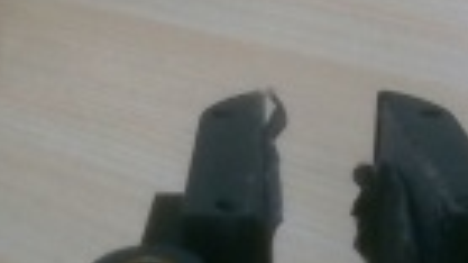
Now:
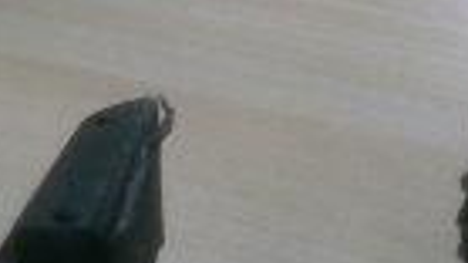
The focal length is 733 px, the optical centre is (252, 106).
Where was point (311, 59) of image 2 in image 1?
[387, 15]
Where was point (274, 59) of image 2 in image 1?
[350, 14]
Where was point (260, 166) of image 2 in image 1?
[340, 118]
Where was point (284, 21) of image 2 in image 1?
out of view
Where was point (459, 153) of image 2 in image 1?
out of view
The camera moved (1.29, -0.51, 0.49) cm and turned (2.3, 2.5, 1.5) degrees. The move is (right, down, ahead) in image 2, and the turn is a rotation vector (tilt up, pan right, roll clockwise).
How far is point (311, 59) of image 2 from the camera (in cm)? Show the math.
In image 1: (387, 15)
Lens distortion: small
Without the rotation = (387, 15) rotated by (-2.3, -2.5, -1.5) degrees = (352, 42)
Parallax in x = 352 - 311 = 41 px
Pixels from centre = 352 - 252 = 100 px
Depth = (focal length · move right - pixels from centre · move ahead) / parallax = (733 · 1.29 - 100 · 0.49) / 41 = (945.57 - 49) / 41 = 896.57 / 41 = 21.9 cm
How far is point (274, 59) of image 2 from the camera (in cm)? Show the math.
In image 1: (350, 14)
Lens distortion: small
Without the rotation = (350, 14) rotated by (-2.3, -2.5, -1.5) degrees = (315, 42)
Parallax in x = 315 - 274 = 41 px
Pixels from centre = 315 - 252 = 63 px
Depth = (focal length · move right - pixels from centre · move ahead) / parallax = (733 · 1.29 - 63 · 0.49) / 41 = (945.57 - 30.87) / 41 = 914.7 / 41 = 22.3 cm
